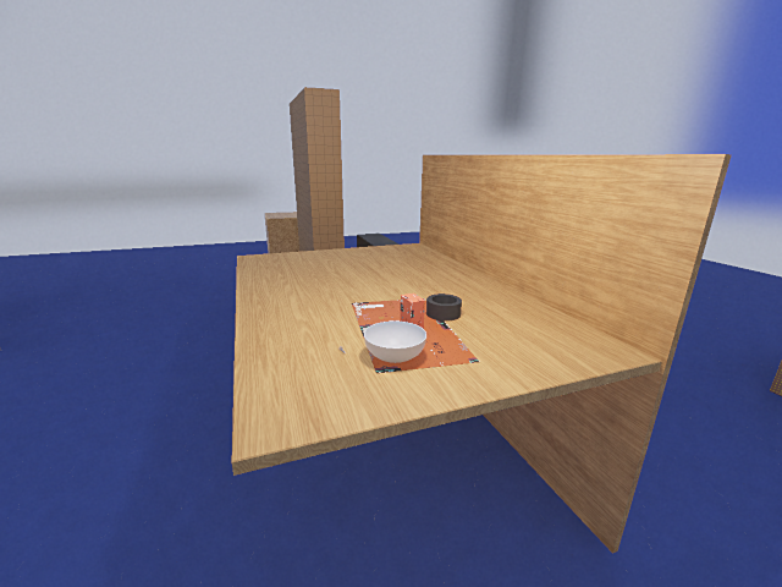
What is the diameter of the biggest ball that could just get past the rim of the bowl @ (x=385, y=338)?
~5.7 inches

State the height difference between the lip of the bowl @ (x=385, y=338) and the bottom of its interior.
~2.0 inches

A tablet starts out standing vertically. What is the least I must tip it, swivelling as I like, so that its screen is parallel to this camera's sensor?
~20°

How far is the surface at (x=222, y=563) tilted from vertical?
~90°

